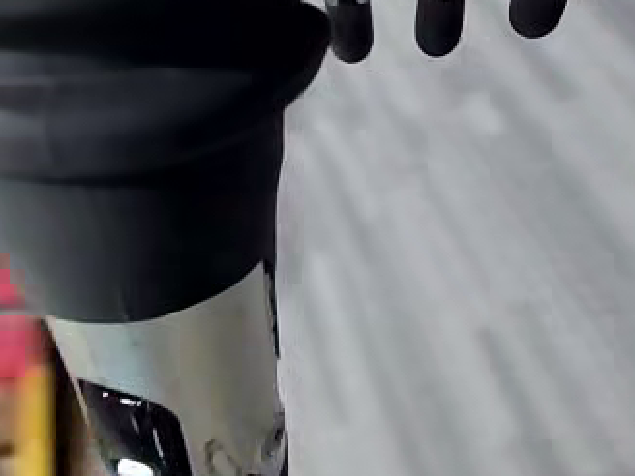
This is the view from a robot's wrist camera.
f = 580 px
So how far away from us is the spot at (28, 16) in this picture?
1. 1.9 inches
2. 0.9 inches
1
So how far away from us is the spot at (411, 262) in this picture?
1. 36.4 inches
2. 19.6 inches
1
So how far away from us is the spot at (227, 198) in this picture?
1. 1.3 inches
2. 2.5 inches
2
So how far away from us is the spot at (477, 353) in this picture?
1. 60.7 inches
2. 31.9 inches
2
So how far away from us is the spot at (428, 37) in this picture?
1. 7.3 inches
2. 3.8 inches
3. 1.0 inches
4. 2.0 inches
1
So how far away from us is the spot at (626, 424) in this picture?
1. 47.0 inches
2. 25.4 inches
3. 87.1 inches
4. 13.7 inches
2
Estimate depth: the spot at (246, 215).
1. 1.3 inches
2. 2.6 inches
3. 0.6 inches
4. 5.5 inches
2
